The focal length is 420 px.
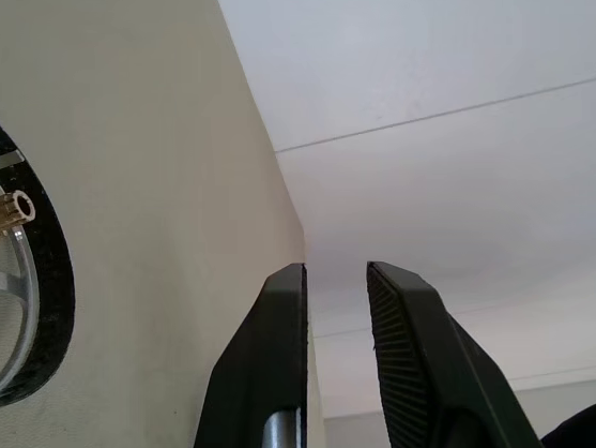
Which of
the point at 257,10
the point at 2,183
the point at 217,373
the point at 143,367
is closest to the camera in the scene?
the point at 217,373

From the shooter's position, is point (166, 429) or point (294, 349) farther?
point (166, 429)

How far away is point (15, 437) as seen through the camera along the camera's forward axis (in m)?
0.131

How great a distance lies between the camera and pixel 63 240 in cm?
14.2

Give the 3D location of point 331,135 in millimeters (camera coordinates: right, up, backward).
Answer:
(54, 143, -692)

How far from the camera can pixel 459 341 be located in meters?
0.067

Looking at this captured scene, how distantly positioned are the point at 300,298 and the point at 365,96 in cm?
61.3

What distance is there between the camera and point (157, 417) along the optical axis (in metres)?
0.220

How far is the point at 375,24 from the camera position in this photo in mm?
572

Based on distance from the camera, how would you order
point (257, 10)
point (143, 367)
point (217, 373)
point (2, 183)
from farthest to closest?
point (257, 10), point (143, 367), point (2, 183), point (217, 373)

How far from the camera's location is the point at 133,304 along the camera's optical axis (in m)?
0.223

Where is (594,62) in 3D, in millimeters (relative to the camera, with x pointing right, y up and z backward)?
(423, 230, -609)

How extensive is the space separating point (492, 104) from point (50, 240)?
666 millimetres

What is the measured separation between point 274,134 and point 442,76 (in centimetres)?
26.6

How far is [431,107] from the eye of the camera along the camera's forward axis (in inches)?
25.83

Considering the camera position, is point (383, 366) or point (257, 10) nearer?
point (383, 366)

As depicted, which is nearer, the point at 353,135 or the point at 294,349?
the point at 294,349

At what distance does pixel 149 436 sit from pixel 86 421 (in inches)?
2.02

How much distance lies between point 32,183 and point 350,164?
2.019 ft

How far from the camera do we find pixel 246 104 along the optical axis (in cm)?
60.6

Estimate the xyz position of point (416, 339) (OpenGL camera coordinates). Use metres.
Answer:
(0.019, -0.019, -0.067)

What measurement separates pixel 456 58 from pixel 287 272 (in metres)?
0.611

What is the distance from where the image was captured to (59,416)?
15.3 centimetres
